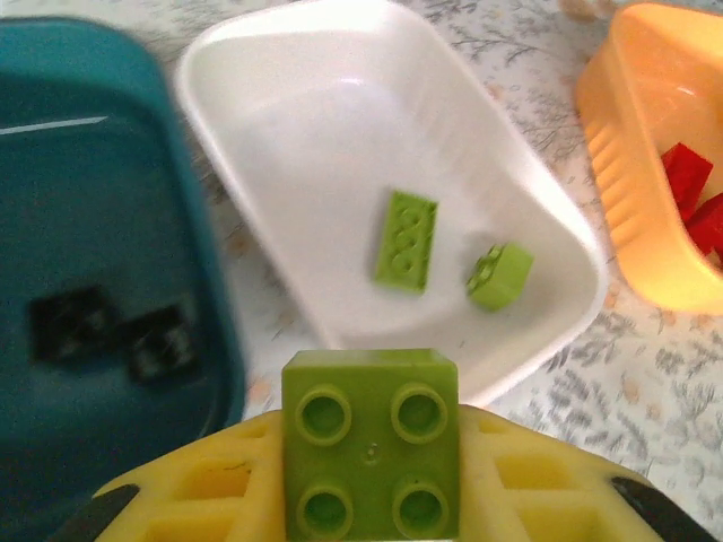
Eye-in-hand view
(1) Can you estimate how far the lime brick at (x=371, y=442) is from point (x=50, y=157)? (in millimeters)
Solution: Around 278 mm.
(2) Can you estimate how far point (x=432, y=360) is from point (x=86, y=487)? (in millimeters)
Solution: Around 207 mm.
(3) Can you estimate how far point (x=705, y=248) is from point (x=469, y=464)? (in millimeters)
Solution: Around 342 mm.
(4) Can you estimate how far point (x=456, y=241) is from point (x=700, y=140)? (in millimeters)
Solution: Around 268 mm.
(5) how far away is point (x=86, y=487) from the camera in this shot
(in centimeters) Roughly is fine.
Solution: Around 20 cm.
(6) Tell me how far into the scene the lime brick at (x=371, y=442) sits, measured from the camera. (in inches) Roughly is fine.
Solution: Around 3 in.
